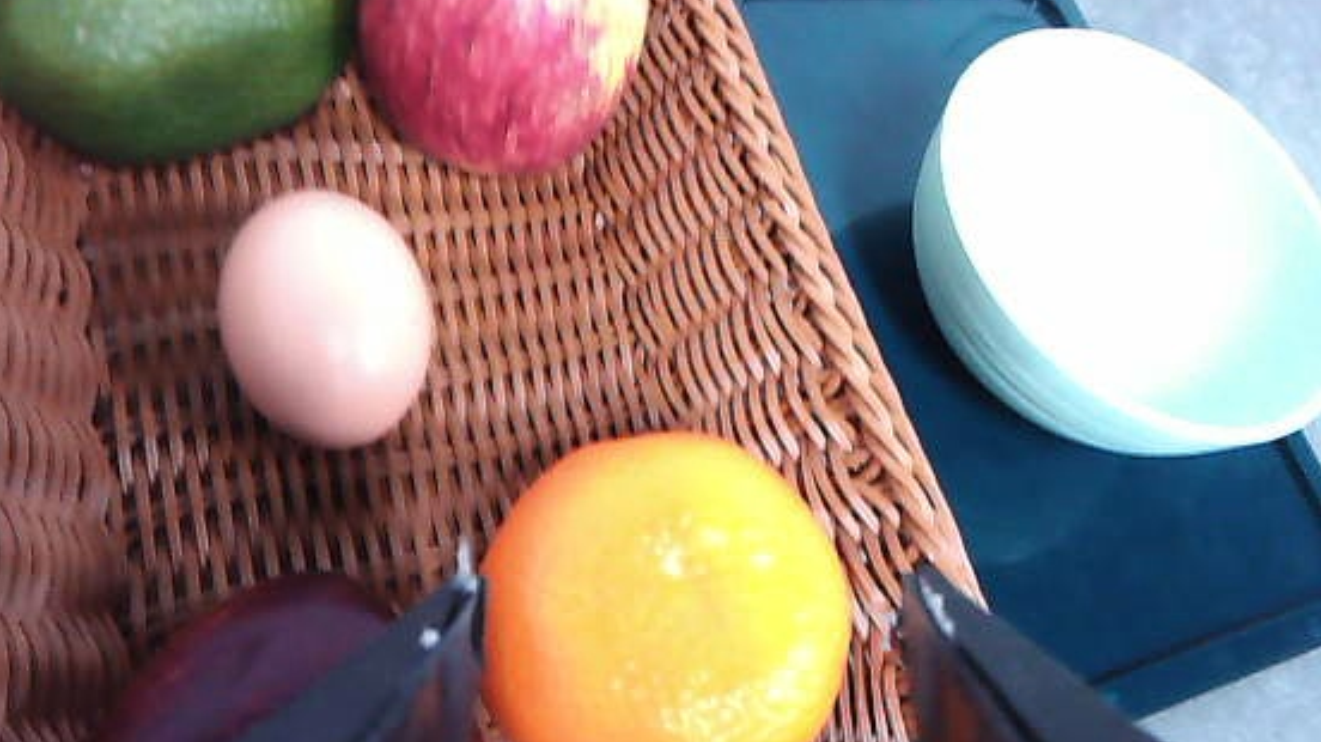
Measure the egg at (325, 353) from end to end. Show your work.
Actual size ≈ 5.7 cm
Edges: (325, 192), (325, 446)
Size in the image = 446 − 192 = 254 px
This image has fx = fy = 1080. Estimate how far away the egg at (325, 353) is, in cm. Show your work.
Distance from the camera = focal length × actual size ÷ size in the image = 1080 × 5.7 ÷ 254 = 24.2 cm
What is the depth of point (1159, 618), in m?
0.33
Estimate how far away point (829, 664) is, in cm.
21.6
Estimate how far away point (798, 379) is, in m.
0.26
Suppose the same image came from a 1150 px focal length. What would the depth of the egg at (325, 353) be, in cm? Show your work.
Distance from the camera = focal length × actual size ÷ size in the image = 1150 × 5.7 ÷ 254 = 25.8 cm
